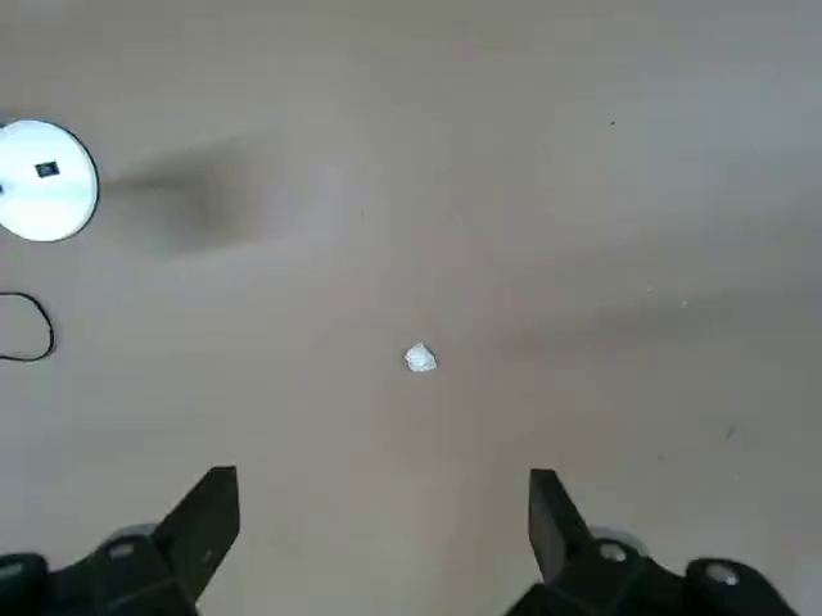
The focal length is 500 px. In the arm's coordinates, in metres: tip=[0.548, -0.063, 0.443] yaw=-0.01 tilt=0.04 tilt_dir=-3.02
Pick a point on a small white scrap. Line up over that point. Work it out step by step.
Small white scrap: pixel (420, 359)
Spot straight below the gripper: (428, 308)
Offset right in the picture ≈ -0.009 m
Offset up in the picture ≈ -0.062 m
Picture right, in the arm's axes = (cos(yaw), sin(yaw)) = (cos(-0.01), sin(-0.01)) = (1.000, -0.010)
Picture up, in the arm's axes = (-sin(yaw), cos(yaw)) = (0.010, 1.000)
Move = offset right × picture right + offset up × picture up = -0.009 × (1.000, -0.010) + (-0.062) × (0.010, 1.000) = (-0.010, -0.062) m
Target = tip + move = (0.548, -0.063) + (-0.010, -0.062) = (0.538, -0.125) m
Distance to move = √((-0.010)² + (-0.062)²) = 0.063 m
Lined up before moving (within 0.02 m)? 0.063 ≥ 0.02, so no
